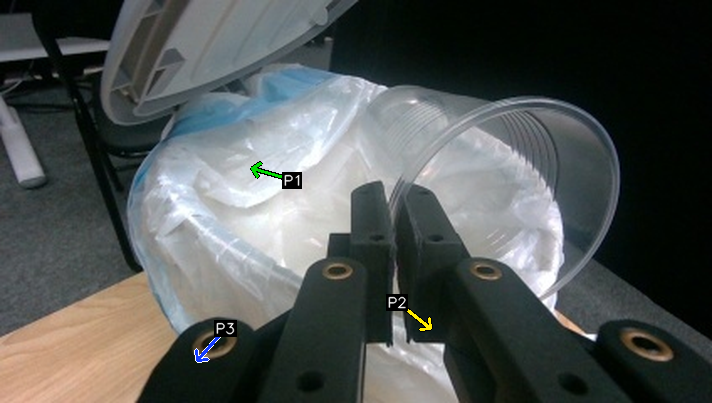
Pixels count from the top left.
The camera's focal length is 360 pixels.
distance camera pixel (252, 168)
That's 23.1 cm.
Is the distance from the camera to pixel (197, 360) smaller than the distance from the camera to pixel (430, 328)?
Yes.
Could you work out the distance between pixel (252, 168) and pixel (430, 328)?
17.7 cm or so.
